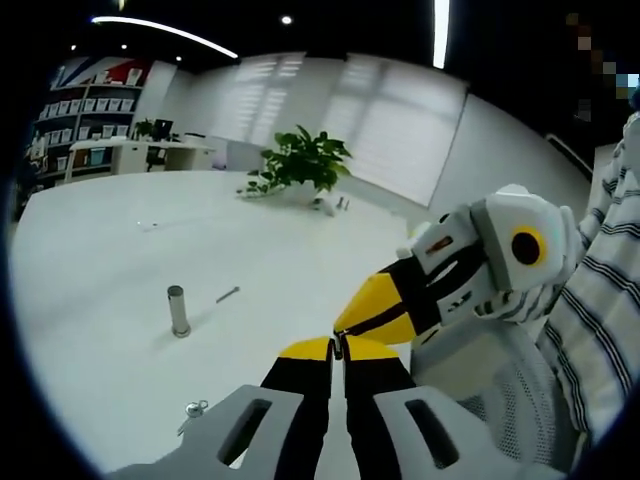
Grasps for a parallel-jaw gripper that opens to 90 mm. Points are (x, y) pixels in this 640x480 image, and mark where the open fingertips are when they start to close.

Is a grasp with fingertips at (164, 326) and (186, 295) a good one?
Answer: Yes

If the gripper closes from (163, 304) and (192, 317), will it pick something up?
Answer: Yes

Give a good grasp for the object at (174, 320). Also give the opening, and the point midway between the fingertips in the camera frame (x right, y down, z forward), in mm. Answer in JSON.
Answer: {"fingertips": [[161, 312], [194, 310]], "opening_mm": 42, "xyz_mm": [-176, 75, 182]}

